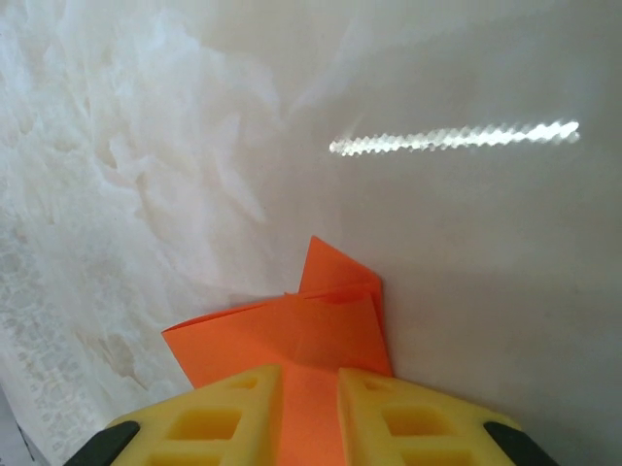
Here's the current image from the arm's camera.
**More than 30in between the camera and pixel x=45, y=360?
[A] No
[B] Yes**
A

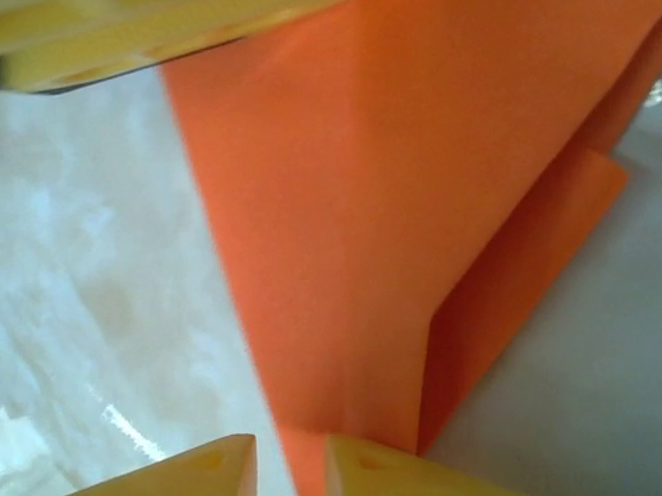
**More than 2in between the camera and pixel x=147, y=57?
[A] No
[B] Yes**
B

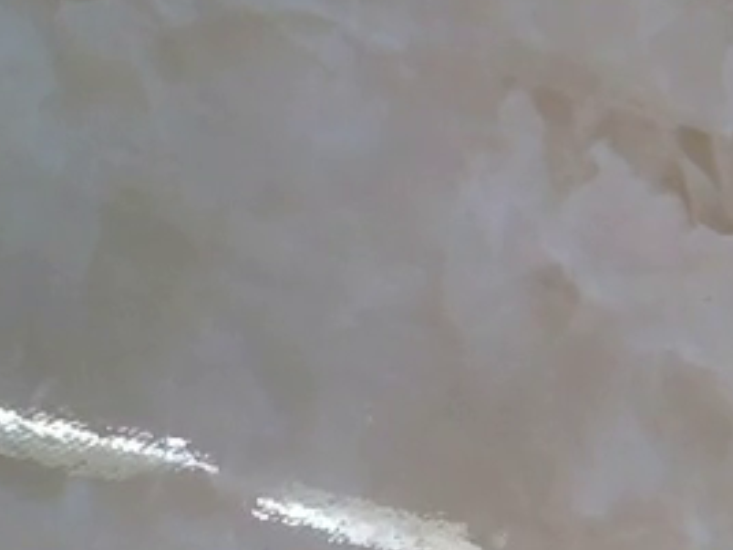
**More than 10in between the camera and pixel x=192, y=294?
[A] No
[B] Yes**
A

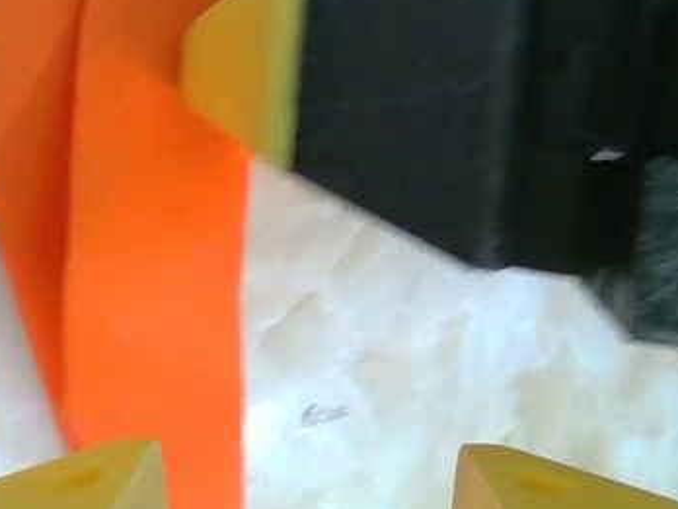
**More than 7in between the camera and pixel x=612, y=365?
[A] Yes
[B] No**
A

